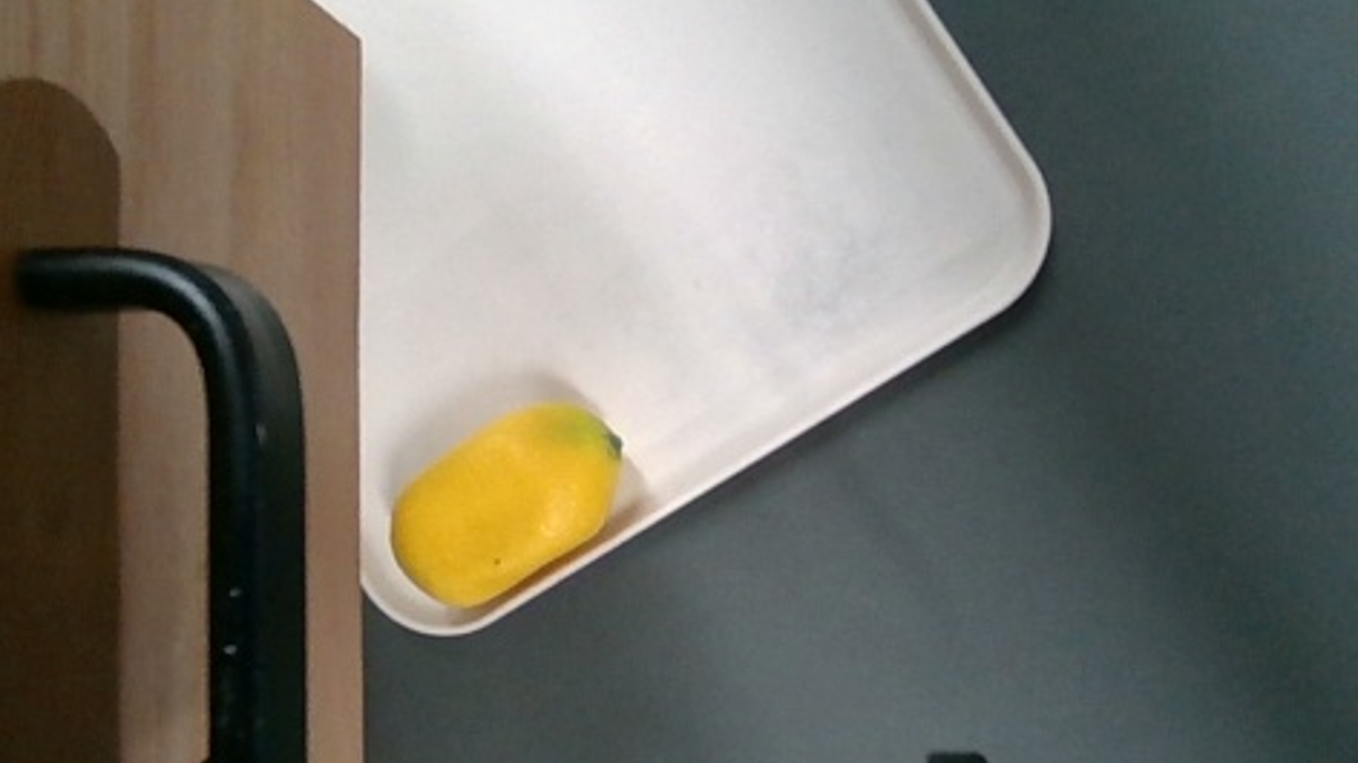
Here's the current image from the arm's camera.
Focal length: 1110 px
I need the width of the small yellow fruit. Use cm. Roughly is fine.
5 cm
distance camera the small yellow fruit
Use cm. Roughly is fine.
35 cm
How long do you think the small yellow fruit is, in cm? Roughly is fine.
8 cm
